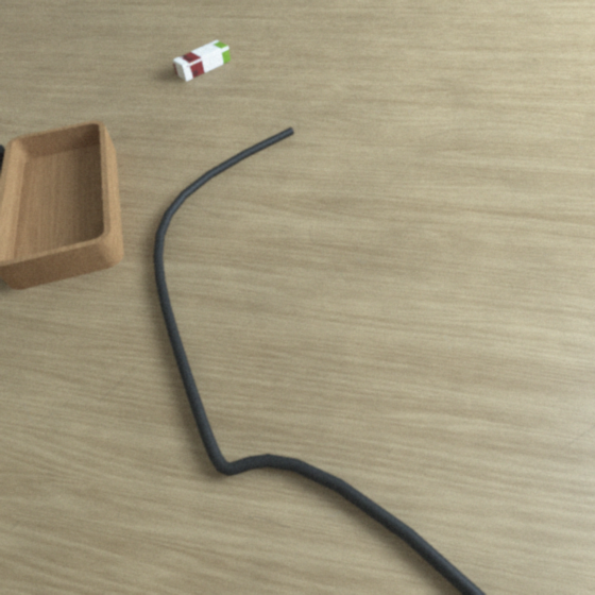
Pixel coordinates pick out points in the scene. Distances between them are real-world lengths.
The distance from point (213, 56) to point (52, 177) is 19.8 centimetres.
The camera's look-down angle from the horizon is 53 degrees.
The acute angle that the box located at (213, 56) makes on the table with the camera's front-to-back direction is 52 degrees.
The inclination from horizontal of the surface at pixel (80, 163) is 0 degrees.
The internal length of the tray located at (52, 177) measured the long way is 13.5 centimetres.
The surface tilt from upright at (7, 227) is 0 degrees.
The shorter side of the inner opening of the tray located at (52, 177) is 6.7 centimetres.
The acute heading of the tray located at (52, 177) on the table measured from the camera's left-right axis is 74 degrees.
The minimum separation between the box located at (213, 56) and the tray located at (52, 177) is 11.0 centimetres.
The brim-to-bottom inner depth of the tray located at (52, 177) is 1.9 centimetres.
